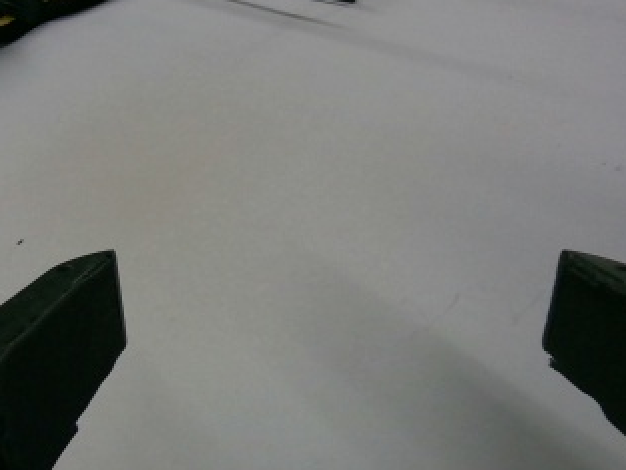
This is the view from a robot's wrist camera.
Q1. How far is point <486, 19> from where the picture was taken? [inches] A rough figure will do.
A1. 10 in.

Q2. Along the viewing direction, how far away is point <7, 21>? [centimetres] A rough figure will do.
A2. 39 cm.

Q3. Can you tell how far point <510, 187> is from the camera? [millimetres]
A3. 175 mm.

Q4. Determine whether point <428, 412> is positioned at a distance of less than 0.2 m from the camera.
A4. Yes.

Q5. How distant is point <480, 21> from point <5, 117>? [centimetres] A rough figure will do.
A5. 33 cm.

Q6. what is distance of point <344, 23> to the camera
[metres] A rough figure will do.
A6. 0.28 m.

